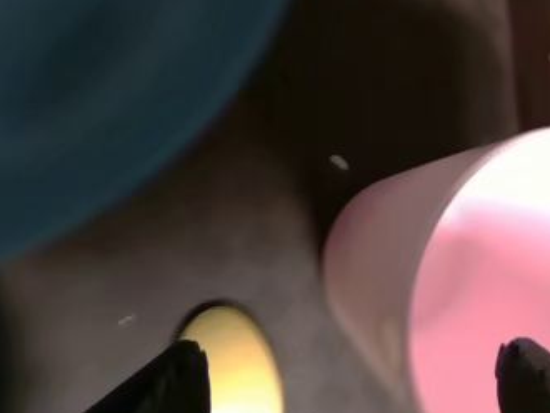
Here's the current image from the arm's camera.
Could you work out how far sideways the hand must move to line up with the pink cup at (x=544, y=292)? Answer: Around 6 cm to the right.
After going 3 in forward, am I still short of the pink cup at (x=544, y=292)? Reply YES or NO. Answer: NO
